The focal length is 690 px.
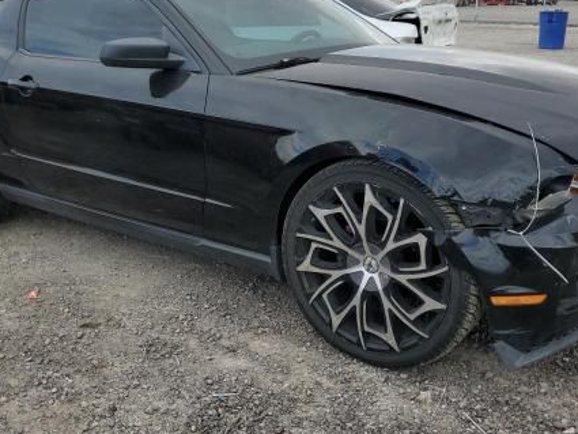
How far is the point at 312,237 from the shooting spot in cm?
269

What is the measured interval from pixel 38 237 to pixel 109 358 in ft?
5.15

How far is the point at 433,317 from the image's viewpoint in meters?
2.51

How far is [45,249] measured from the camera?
3963 mm

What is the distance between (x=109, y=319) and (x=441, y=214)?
163cm

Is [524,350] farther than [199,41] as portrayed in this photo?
No

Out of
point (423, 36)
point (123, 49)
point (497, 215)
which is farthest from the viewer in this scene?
point (423, 36)

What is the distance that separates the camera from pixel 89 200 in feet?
11.4

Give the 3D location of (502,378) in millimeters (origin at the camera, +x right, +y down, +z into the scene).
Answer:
(806, 609, 2643)

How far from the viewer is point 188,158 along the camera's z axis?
2974 millimetres

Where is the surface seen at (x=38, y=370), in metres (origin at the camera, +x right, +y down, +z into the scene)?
(-0.99, 0.61, 2.78)

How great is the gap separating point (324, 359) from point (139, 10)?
1.82 metres

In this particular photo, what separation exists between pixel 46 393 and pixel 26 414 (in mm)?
129

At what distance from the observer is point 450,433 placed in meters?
2.36

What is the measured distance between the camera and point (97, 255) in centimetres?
387

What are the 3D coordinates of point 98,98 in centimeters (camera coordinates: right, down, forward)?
(-90, -56, 323)

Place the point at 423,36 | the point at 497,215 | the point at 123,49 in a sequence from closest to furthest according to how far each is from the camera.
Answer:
the point at 497,215, the point at 123,49, the point at 423,36

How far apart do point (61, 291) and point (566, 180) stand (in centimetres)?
241

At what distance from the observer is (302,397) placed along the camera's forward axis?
2568 millimetres

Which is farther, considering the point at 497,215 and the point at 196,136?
the point at 196,136

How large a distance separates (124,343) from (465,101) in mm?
1713

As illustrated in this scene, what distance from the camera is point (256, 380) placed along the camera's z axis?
2.69 m

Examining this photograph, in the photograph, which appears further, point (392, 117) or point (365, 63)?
point (365, 63)
